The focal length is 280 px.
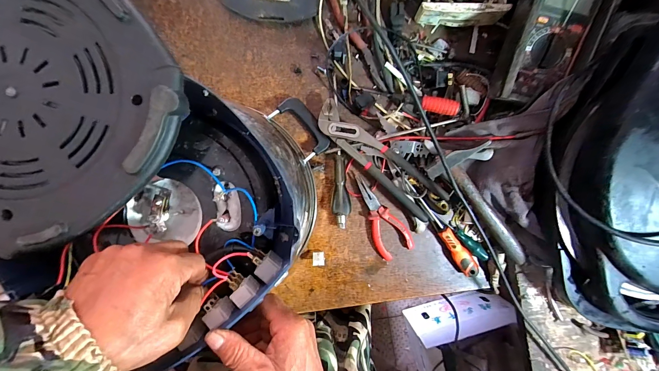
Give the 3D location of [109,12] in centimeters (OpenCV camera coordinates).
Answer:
(-18.4, -14.4, 23.8)

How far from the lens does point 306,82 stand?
472mm

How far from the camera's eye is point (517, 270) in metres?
0.464

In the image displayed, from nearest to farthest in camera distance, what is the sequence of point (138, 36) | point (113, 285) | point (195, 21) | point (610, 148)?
1. point (113, 285)
2. point (138, 36)
3. point (610, 148)
4. point (195, 21)

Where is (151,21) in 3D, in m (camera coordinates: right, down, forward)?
(-0.289, -0.266, 0.461)

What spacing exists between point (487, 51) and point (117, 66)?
51.8 centimetres

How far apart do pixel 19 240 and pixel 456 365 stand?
134.9cm

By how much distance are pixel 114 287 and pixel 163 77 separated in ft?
0.572

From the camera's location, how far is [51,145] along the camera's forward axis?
0.814ft

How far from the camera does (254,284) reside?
295 millimetres

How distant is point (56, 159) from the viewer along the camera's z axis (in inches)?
9.80

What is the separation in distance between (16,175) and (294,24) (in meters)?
0.399

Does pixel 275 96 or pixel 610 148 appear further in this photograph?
pixel 275 96

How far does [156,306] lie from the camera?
0.723ft

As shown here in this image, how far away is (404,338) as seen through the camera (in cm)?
139.6

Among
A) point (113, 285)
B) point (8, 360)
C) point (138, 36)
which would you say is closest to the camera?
point (8, 360)

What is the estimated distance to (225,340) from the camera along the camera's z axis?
255 millimetres

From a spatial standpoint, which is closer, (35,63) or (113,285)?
(113,285)

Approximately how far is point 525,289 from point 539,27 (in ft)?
1.293

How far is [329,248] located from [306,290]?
8.3 cm

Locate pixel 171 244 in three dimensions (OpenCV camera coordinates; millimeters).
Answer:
(-151, 57, 271)

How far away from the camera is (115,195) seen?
0.812 ft

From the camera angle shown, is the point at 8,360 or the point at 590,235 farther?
the point at 590,235
